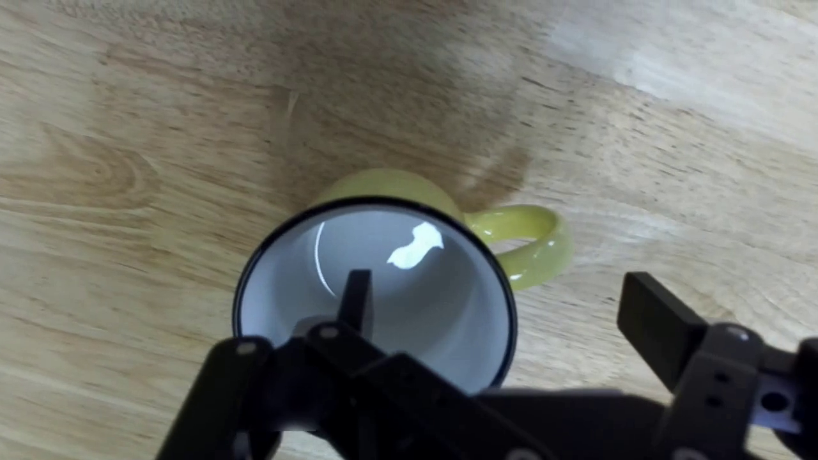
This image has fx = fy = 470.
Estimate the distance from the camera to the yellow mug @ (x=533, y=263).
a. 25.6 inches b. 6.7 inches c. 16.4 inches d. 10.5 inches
b. 6.7 inches
